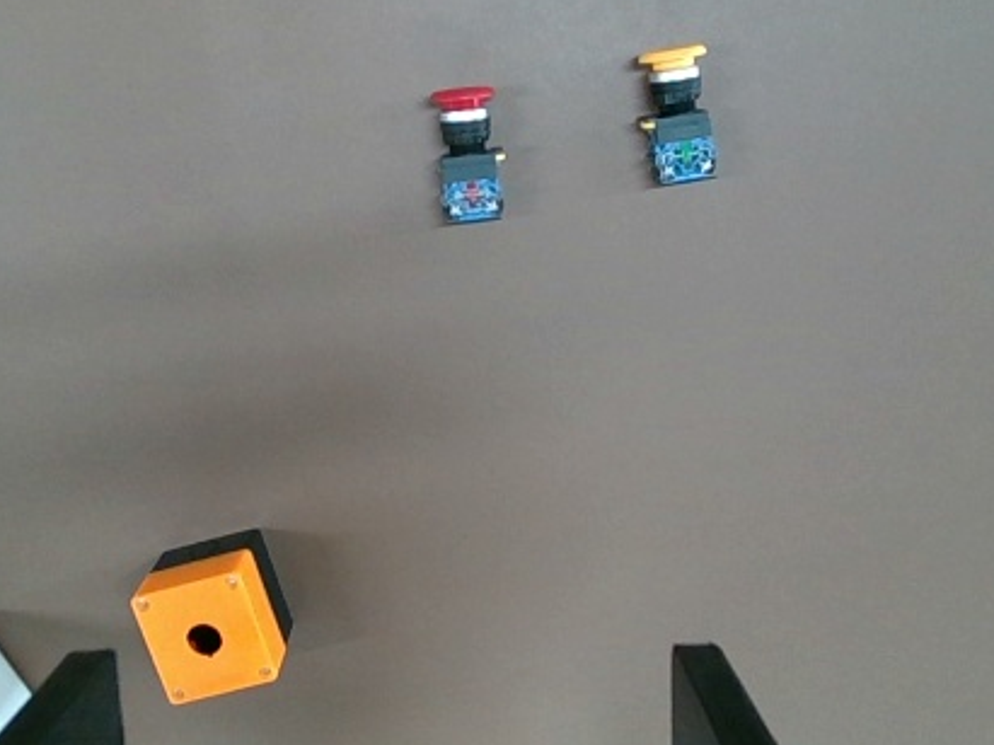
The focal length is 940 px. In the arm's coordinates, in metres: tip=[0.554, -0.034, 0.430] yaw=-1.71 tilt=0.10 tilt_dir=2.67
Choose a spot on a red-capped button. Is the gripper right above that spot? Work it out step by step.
Red-capped button: at (470, 95)
Spot straight below the gripper: (456, 276)
Error right in the image: about 0.010 m
Error up in the image: about 0.109 m
Image right, in the arm's axes = (cos(yaw), sin(yaw)) = (cos(-1.71), sin(-1.71)) = (-0.139, -0.990)
Image up, in the arm's axes = (-sin(yaw), cos(yaw)) = (0.990, -0.139)
Move = error right * image right + error up * image up = 0.010 * (-0.139, -0.990) + 0.109 * (0.990, -0.139) = (0.107, -0.025) m
Target = tip + move = (0.554, -0.034) + (0.107, -0.025) = (0.661, -0.059) m
Distance to move = sqrt(0.107^2 + (-0.025)^2) = 0.110 m
Lined up (within 0.02 m)? 0.110 >= 0.02, so no
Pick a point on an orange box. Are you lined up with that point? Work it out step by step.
Orange box: at (214, 615)
Spot straight below the gripper: (456, 276)
Error right in the image: about -0.149 m
Error up in the image: about -0.201 m
Image right, in the arm's axes = (cos(yaw), sin(yaw)) = (cos(-1.71), sin(-1.71)) = (-0.139, -0.990)
Image up, in the arm's axes = (-sin(yaw), cos(yaw)) = (0.990, -0.139)
Move = error right * image right + error up * image up = -0.149 * (-0.139, -0.990) + (-0.201) * (0.990, -0.139) = (-0.178, 0.175) m
Target = tip + move = (0.554, -0.034) + (-0.178, 0.175) = (0.376, 0.141) m
Distance to move = sqrt((-0.178)^2 + 0.175^2) = 0.250 m
Lined up (within 0.02 m)? 0.250 >= 0.02, so no
